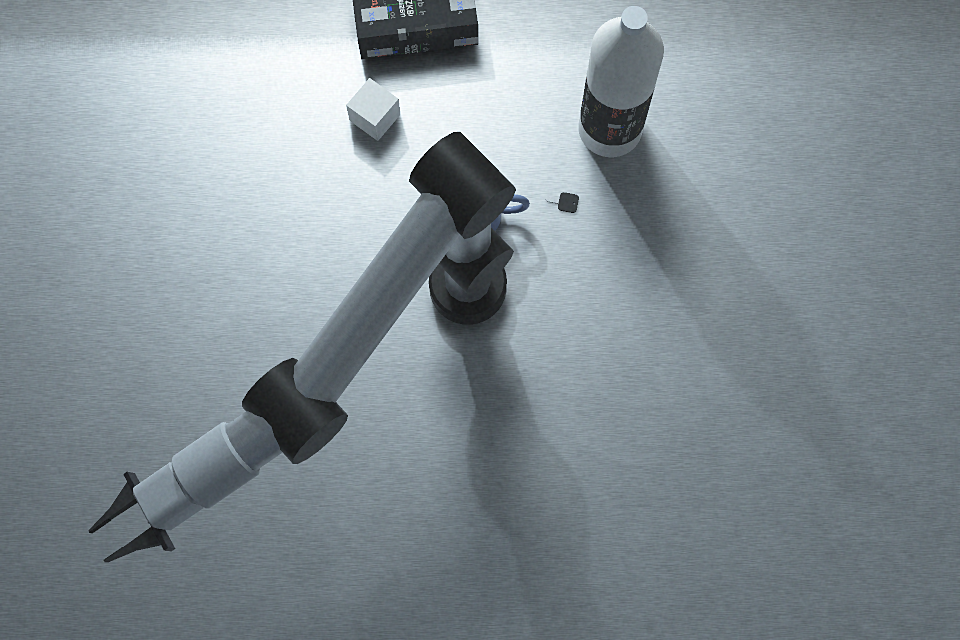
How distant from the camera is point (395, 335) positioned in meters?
1.817

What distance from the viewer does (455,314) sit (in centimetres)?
179.0

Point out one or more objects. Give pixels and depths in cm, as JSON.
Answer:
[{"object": "cube", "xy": [373, 109], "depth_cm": 185.1}]

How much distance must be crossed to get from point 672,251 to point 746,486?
326mm

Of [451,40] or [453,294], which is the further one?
[451,40]

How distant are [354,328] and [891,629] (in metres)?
0.786

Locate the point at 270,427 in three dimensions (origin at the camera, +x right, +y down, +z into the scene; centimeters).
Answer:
(-22.1, 11.3, 146.0)

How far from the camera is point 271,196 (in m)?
1.871

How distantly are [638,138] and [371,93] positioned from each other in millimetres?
365

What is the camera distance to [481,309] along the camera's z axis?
70.49 inches

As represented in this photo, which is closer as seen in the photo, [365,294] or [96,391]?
[365,294]

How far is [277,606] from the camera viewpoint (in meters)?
1.721

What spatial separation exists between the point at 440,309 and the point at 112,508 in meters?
0.506

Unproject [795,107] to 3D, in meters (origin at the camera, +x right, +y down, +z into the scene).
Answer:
(0.435, -0.293, 1.907)

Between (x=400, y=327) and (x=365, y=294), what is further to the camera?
(x=400, y=327)

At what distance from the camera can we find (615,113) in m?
1.751

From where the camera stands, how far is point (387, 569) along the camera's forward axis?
173.4 centimetres

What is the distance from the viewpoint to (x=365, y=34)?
1870mm
